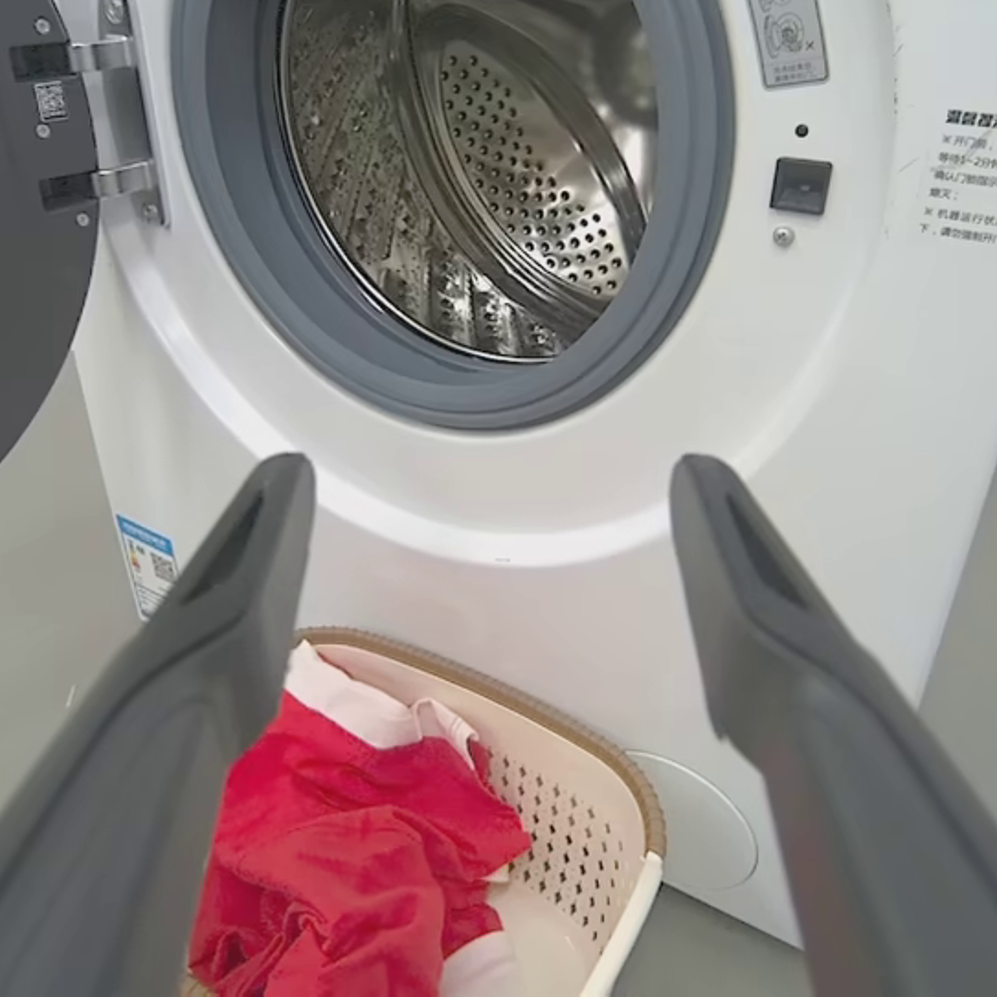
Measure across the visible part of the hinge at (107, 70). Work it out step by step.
Real span ≈ 11.6 cm
Endpoints: (98, 1), (126, 196)
Span in pixels = √((126 − 98)² + (196 − 1)²) = 197 px
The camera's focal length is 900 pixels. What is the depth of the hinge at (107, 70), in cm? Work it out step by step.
Distance from the camera = focal length × real span ÷ span in pixels = 900 × 11.6 ÷ 197 = 53.0 cm
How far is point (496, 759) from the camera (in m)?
0.578
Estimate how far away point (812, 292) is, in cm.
39.0
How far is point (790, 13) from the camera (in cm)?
35.2
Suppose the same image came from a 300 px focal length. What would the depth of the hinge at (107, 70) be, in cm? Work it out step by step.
Distance from the camera = focal length × real span ÷ span in pixels = 300 × 11.6 ÷ 197 = 17.7 cm
